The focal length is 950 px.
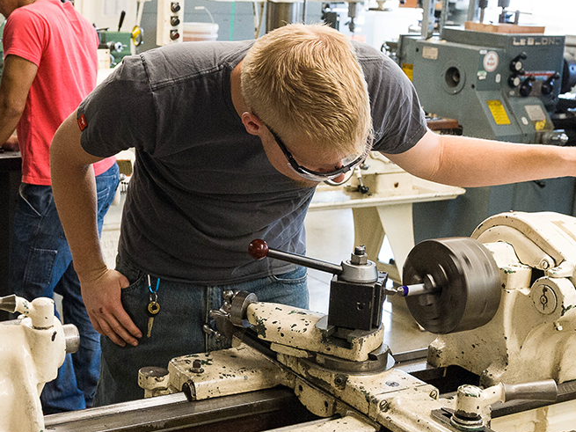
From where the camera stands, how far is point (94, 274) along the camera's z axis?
4.78ft

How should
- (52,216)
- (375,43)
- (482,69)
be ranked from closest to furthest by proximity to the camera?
(52,216), (482,69), (375,43)

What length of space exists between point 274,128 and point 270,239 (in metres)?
0.36

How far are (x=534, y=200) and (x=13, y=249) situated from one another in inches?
85.3

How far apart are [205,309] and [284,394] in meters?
0.28

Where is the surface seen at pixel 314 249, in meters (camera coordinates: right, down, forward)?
(0.12, 0.16, 4.58)

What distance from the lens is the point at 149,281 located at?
4.73 feet

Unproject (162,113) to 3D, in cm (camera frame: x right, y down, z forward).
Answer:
(-17, -14, 126)

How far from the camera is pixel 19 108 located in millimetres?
2266

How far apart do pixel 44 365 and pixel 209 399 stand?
0.27 meters

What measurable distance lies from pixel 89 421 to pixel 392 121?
1.98 feet

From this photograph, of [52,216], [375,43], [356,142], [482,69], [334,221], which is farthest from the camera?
[375,43]

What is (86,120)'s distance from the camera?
131 centimetres

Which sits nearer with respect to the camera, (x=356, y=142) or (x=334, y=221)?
(x=356, y=142)

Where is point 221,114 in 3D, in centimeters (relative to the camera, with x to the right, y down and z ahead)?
(-9, -14, 127)

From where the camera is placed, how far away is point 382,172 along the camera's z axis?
3248mm

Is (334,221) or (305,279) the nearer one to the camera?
(305,279)

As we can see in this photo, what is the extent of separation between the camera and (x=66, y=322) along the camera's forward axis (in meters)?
2.42

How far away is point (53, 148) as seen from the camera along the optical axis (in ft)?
4.59

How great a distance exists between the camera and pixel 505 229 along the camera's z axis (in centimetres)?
131

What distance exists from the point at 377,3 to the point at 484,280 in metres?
2.20

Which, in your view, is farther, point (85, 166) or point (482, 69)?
point (482, 69)

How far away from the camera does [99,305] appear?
1451 millimetres
